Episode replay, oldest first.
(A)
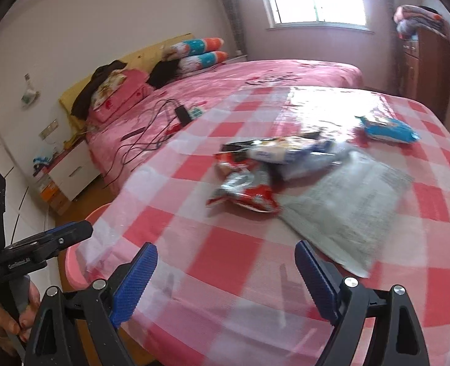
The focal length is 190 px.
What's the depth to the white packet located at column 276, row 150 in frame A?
0.179 m

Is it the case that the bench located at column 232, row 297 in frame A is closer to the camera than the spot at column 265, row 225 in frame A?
yes

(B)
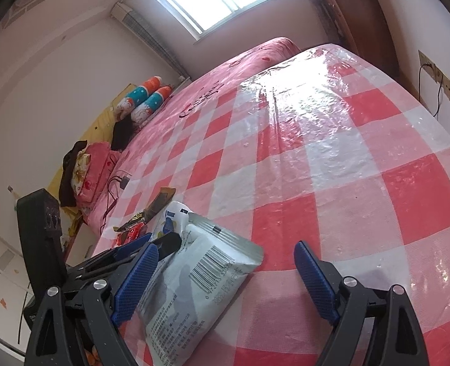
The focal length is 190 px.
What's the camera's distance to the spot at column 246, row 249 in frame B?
0.134 m

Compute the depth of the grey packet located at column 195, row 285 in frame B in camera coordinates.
0.123 m

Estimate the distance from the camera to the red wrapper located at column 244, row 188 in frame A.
0.182 m

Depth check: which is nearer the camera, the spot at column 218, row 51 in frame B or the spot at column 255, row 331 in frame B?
the spot at column 255, row 331 in frame B

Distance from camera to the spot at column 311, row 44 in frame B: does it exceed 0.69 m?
yes

